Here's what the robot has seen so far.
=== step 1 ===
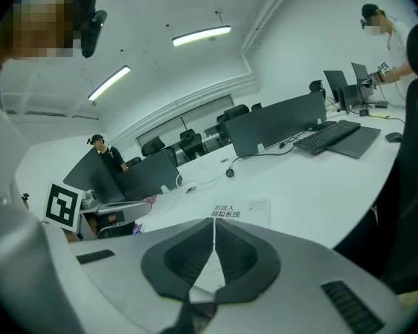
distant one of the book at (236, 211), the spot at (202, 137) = The spot at (202, 137)
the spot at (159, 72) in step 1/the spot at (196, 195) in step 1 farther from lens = The spot at (159, 72) in step 1
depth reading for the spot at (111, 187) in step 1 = 1.8 ft
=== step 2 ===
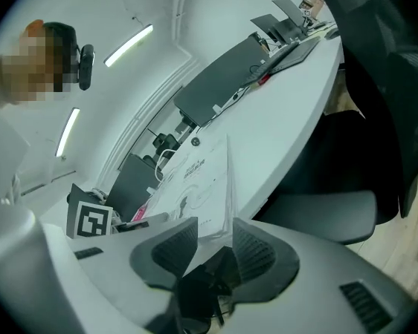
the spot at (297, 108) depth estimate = 0.5 ft
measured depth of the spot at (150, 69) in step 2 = 7.6 ft
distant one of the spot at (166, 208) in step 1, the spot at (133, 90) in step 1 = The spot at (133, 90) in step 1
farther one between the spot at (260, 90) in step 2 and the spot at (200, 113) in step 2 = The spot at (200, 113) in step 2
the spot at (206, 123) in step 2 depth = 2.1 ft
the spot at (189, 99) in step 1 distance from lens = 9.6 ft
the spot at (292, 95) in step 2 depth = 0.6 ft
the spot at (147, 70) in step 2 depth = 7.5 ft
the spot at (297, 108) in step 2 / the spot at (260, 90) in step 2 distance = 1.0 ft
